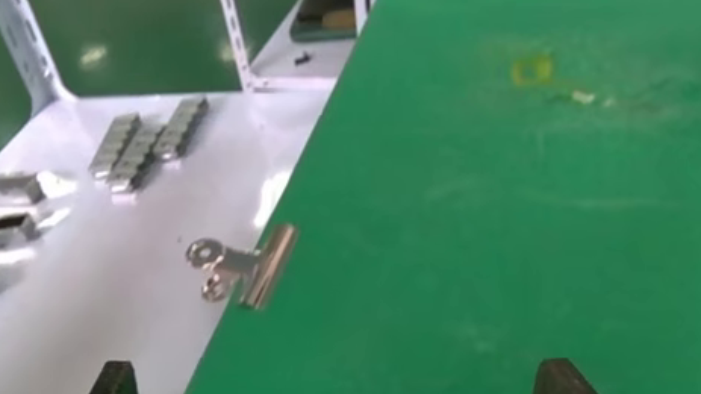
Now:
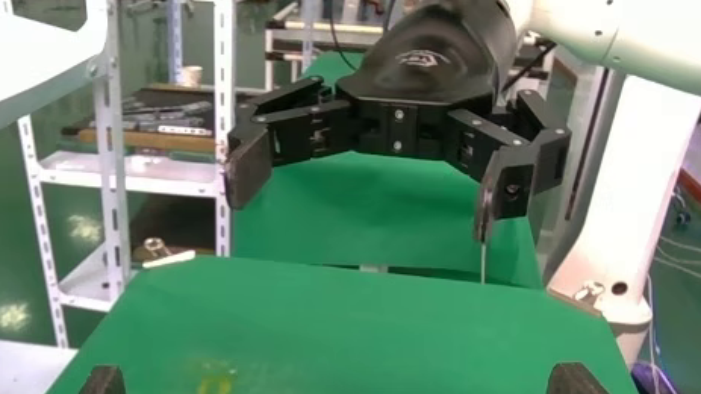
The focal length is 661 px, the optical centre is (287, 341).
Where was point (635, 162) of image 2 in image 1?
out of view
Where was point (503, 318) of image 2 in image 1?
out of view
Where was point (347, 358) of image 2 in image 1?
out of view
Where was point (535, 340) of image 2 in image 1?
out of view
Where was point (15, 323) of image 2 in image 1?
hidden
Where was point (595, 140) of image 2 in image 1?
out of view
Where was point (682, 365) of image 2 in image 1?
out of view
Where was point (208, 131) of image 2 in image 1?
out of view
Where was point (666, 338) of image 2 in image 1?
out of view
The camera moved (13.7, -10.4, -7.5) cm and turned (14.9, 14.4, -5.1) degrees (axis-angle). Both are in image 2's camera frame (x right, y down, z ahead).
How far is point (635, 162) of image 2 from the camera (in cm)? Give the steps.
In image 1: out of view, so can't triangulate
Depth ≈ 158.1 cm
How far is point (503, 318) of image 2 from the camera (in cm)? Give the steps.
In image 1: out of view, so can't triangulate
Depth ≈ 79.8 cm
